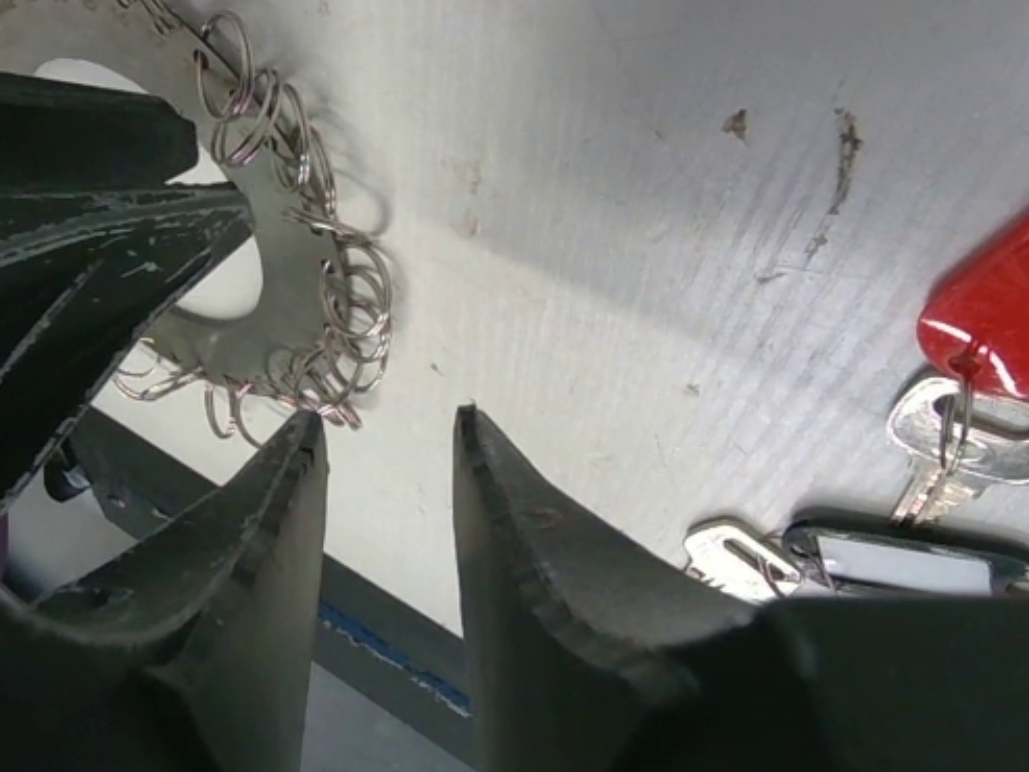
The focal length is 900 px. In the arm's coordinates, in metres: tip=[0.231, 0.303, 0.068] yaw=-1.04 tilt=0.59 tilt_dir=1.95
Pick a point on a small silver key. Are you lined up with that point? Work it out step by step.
Small silver key: at (742, 564)
Where the gripper would land: (539, 248)
Offset right in the image ≈ 0.061 m
Offset up in the image ≈ -0.070 m
Image right, in the arm's axes = (cos(yaw), sin(yaw)) = (cos(-1.04), sin(-1.04)) = (0.506, -0.862)
Image up, in the arm's axes = (-sin(yaw), cos(yaw)) = (0.862, 0.506)
Move = offset right * image right + offset up * image up = 0.061 * (0.506, -0.862) + (-0.070) * (0.862, 0.506) = (-0.029, -0.088) m
New position = tip + move = (0.231, 0.303) + (-0.029, -0.088) = (0.202, 0.215) m
Length of the move = sqrt((-0.029)^2 + (-0.088)^2) = 0.093 m
Lined up (within 0.02 m)? 0.093 >= 0.02, so no
